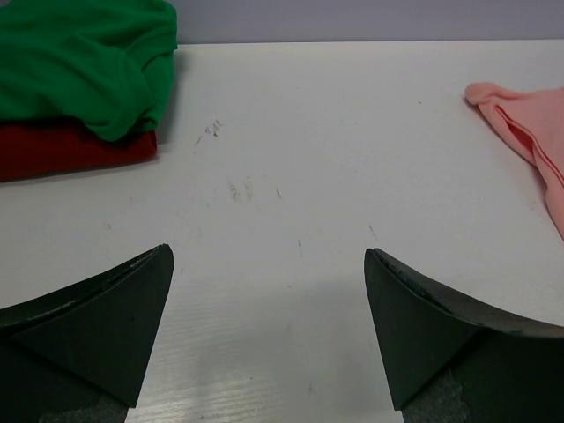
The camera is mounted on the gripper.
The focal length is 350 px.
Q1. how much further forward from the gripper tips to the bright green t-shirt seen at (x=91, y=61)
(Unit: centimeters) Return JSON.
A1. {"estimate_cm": 20.1}

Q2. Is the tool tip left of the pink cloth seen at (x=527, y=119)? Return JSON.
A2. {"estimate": true}

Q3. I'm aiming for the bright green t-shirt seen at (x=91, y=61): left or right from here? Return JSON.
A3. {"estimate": "left"}

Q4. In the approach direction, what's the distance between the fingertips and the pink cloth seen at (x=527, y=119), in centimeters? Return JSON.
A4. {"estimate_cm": 25.1}

